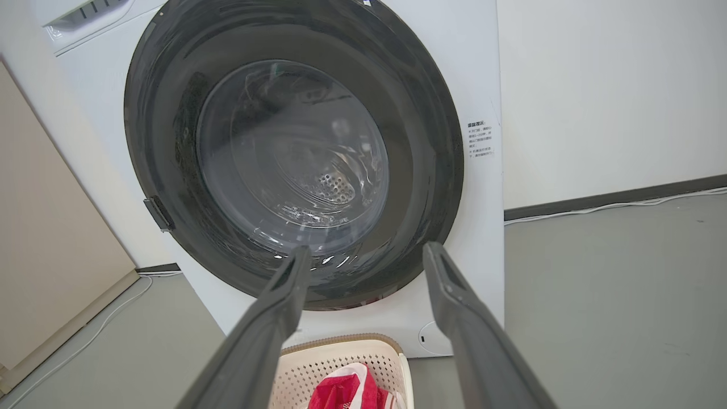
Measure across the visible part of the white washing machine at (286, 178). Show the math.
True span: about 58.7 cm
Edge pixels: (125, 178), (501, 178)
Span in pixels = 501 - 125 = 376 px
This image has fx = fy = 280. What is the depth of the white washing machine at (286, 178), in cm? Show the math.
Depth = focal length * true span / span in pixels = 280 * 58.7 / 376 = 43.7 cm
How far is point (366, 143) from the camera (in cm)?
41.2
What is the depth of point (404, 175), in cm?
38.5
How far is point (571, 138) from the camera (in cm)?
82.1
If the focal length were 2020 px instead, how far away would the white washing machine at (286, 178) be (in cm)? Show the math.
Depth = focal length * true span / span in pixels = 2020 * 58.7 / 376 = 315.4 cm
